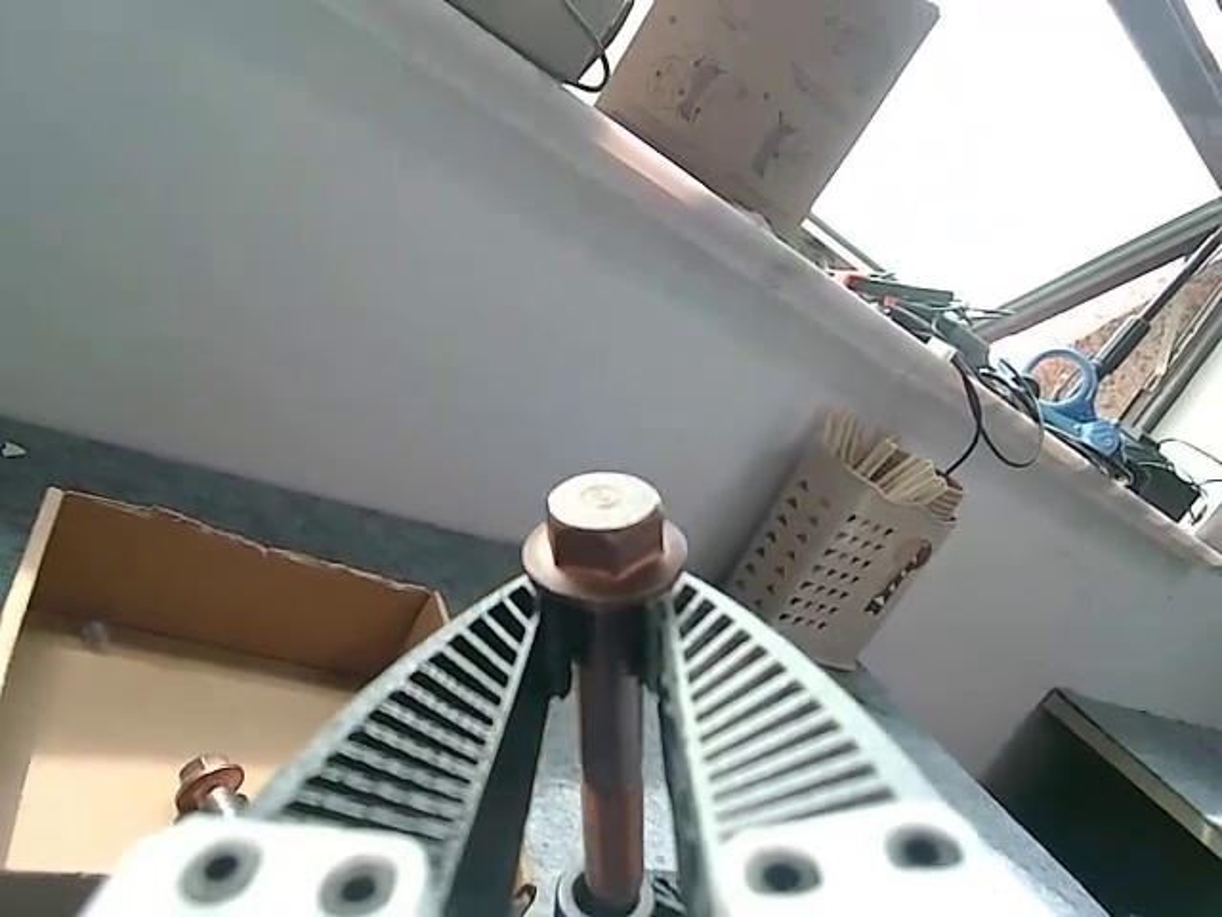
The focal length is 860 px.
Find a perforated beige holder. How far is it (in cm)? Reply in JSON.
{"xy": [833, 554], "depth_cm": 60.3}
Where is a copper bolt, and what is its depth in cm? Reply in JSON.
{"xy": [210, 778], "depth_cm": 26.4}
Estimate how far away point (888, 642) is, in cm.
78.0
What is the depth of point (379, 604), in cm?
36.0
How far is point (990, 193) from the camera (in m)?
0.886
